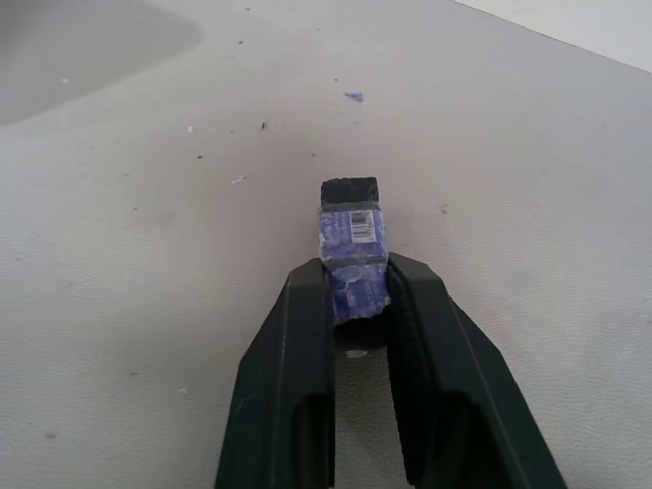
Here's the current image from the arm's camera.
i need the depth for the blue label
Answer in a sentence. The photo places the blue label at a depth of 8.9 centimetres.
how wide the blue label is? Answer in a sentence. For the blue label, the width is 1.2 centimetres.
